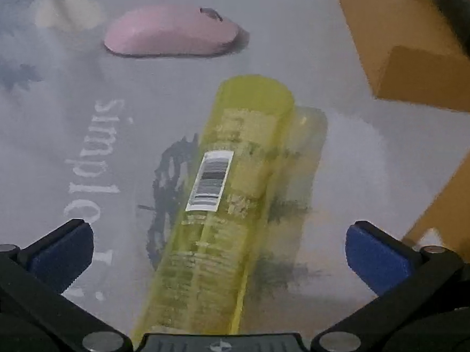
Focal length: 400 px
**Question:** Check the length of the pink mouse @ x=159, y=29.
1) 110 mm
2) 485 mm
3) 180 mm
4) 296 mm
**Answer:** 1

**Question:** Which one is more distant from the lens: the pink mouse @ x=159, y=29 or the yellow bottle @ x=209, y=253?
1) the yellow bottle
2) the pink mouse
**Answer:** 2

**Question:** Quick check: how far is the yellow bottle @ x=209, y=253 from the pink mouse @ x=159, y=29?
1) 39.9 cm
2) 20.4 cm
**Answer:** 2

